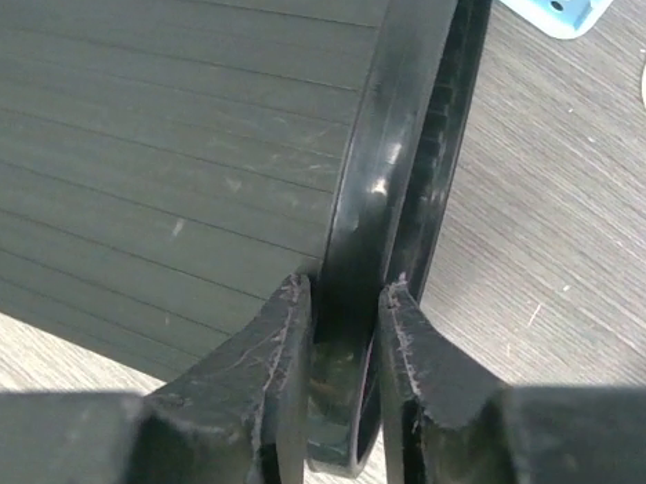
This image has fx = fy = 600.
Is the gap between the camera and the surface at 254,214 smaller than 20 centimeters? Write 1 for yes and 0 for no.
1
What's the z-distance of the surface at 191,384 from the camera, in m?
0.085 meters.
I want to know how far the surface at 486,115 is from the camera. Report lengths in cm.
36.0 centimeters.
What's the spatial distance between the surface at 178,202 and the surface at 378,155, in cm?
5.9 centimeters.
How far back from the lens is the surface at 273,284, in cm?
14.8 centimeters.
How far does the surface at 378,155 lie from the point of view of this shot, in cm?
12.5 centimeters.
